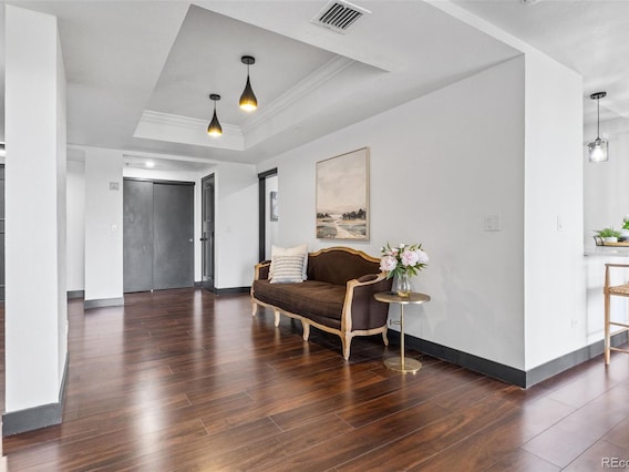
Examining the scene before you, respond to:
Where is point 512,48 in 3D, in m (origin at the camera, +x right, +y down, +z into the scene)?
(1.43, -1.36, 2.58)

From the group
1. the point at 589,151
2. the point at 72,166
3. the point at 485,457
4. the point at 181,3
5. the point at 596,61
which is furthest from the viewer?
the point at 72,166

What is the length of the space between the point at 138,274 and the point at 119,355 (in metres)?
4.02

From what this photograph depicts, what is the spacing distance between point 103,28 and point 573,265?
4053mm

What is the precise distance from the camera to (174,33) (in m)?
2.49

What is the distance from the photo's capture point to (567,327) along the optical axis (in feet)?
9.95

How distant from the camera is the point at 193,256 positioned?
764 centimetres

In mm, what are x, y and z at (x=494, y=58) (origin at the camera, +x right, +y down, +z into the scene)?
(1374, -1357, 2720)

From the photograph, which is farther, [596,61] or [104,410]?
[596,61]

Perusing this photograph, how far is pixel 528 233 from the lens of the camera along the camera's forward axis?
2.69 meters

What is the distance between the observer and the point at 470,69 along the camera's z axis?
290 cm

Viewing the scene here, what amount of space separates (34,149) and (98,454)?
1738 millimetres

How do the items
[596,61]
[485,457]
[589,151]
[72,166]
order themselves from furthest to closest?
[72,166] > [589,151] > [596,61] > [485,457]

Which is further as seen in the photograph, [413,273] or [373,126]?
[373,126]

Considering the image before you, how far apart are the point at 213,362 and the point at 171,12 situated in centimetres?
267

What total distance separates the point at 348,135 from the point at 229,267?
11.6 ft

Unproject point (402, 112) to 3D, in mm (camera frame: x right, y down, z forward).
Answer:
(909, -1275, 3689)

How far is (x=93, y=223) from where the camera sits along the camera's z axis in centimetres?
557

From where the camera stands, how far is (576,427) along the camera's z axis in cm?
209

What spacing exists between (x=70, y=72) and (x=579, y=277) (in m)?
4.71

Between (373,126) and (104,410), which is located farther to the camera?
(373,126)

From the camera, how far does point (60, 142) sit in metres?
2.43

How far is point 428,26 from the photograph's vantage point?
2314 mm
